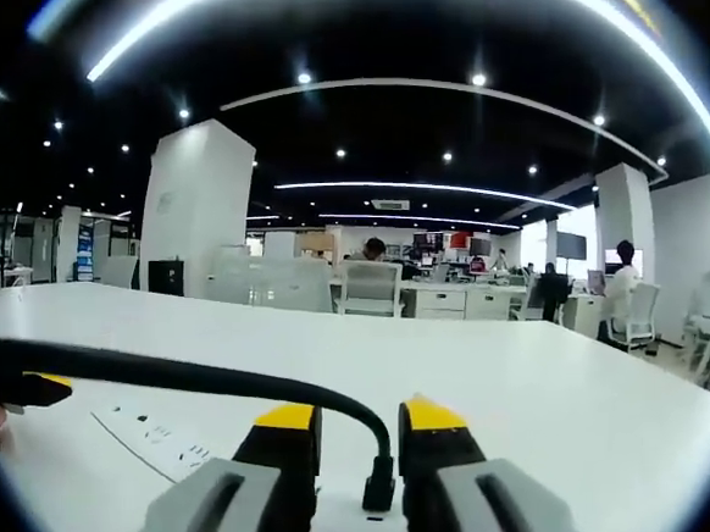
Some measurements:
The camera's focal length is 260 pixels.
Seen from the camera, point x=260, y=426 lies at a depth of 77 millimeters.
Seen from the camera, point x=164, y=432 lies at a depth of 138 millimeters.
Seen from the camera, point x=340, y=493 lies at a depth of 116 millimeters.
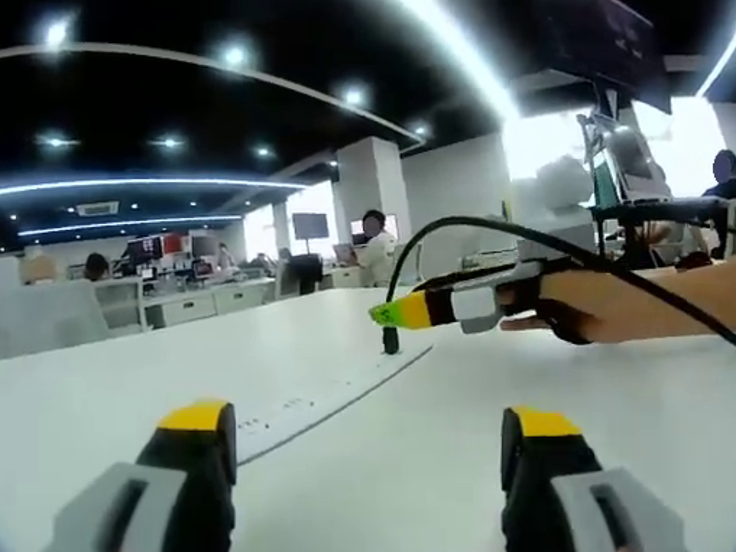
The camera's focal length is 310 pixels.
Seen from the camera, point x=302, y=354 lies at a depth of 371 millimeters.
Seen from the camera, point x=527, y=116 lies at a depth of 3814 millimeters.
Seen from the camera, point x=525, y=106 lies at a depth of 3513 millimeters.
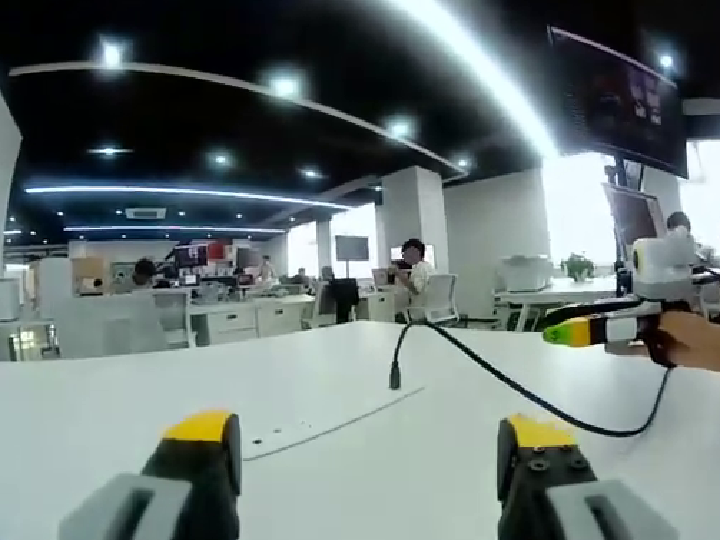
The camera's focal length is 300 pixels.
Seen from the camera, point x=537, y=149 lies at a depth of 3807 millimeters.
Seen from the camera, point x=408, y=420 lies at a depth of 339 millimeters.
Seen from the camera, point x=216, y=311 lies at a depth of 2057 millimeters.
